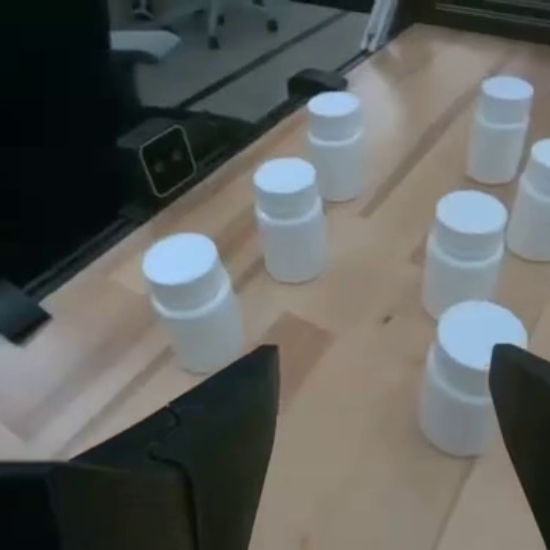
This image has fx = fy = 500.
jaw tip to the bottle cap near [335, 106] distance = 26.4 cm
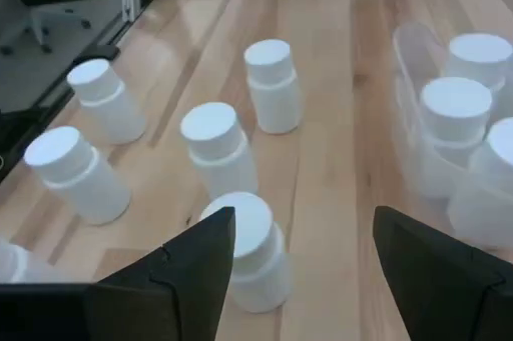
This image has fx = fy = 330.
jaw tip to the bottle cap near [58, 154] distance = 17.5 cm
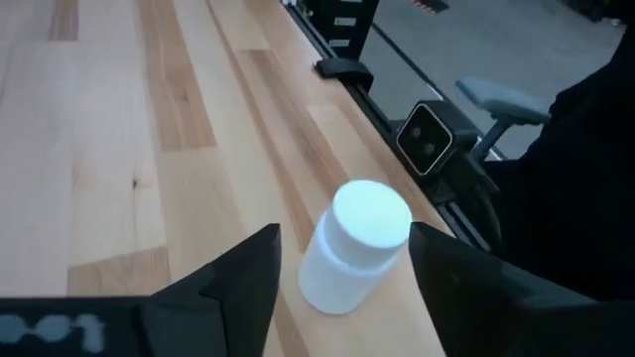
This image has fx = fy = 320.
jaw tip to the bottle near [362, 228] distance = 2.1 cm
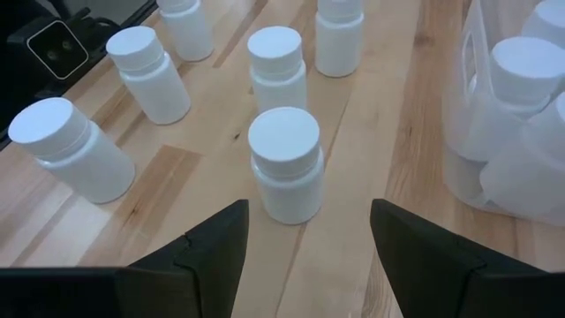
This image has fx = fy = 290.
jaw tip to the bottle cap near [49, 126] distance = 15.4 cm
